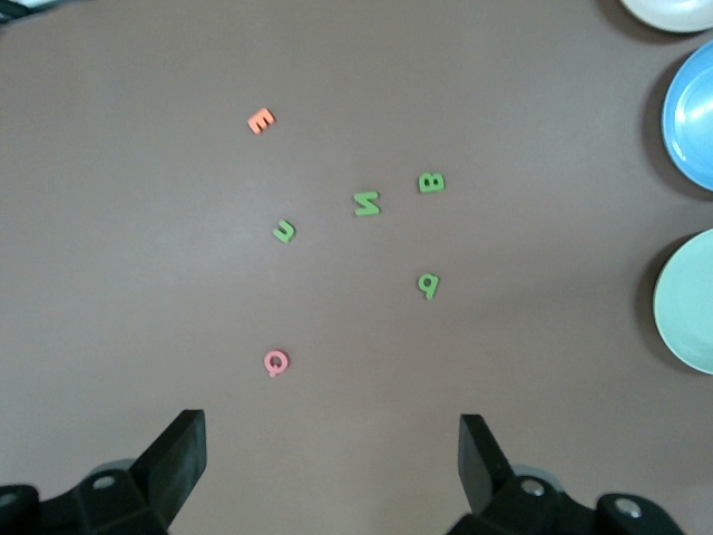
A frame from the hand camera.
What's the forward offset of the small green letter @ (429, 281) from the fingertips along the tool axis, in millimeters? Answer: ~433 mm
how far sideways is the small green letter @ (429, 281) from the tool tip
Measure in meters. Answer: 0.105 m to the right
